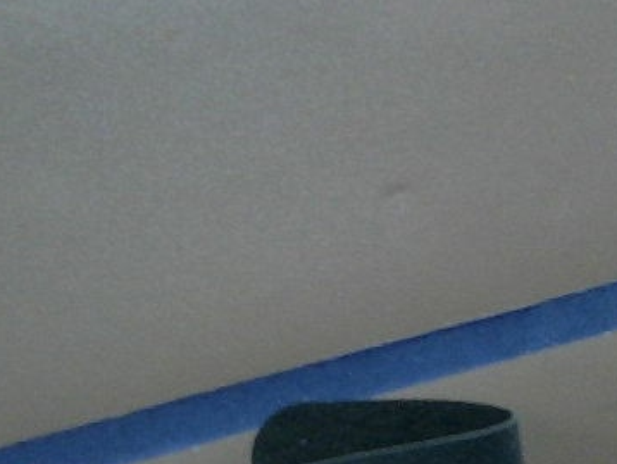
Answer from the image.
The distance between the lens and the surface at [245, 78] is 17.0 centimeters.
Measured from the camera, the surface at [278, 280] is 16.7 centimeters away.
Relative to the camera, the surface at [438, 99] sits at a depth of 17.2 centimeters.
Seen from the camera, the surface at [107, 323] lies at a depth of 16.4 centimeters.
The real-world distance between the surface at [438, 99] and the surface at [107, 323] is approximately 8.4 centimeters.
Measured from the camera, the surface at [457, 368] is 16.7 centimeters away.
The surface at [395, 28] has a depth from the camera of 17.3 centimeters.
